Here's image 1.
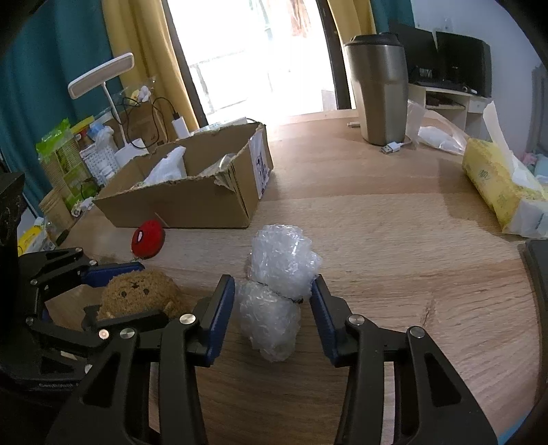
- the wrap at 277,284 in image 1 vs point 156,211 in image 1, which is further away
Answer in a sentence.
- In terms of distance to the camera, between the wrap at 277,284 in image 1 and point 156,211 in image 1 the larger belongs to point 156,211 in image 1.
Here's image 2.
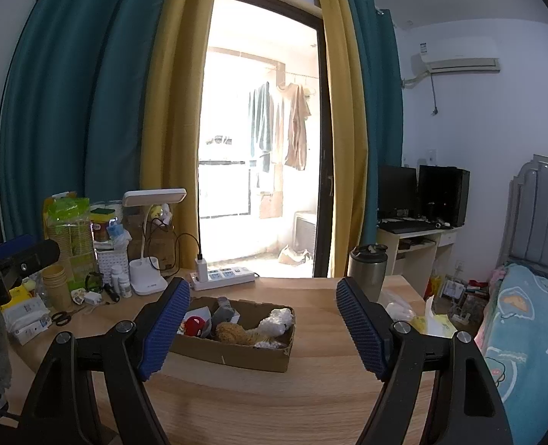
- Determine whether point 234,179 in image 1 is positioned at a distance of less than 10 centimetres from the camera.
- No
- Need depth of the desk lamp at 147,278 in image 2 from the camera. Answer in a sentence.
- Measured from the camera, the desk lamp at 147,278 in image 2 is 59.6 centimetres away.
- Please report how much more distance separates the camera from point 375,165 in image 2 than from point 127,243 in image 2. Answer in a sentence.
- Compared with point 127,243 in image 2, point 375,165 in image 2 is farther from the lens by 58.8 centimetres.
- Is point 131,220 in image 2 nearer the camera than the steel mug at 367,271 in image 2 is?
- No
